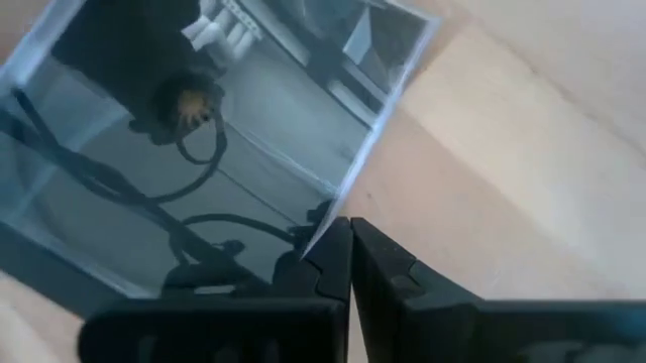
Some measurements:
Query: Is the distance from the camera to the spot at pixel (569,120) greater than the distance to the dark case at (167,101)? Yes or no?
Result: No
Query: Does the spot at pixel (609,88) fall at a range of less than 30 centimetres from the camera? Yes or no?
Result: Yes
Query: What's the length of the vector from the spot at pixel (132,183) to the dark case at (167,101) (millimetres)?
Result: 37 millimetres
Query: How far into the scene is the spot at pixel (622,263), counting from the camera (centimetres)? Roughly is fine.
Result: 11 centimetres
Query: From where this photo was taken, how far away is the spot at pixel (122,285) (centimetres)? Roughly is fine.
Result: 13 centimetres
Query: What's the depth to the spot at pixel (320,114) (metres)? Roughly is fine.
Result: 0.14 metres
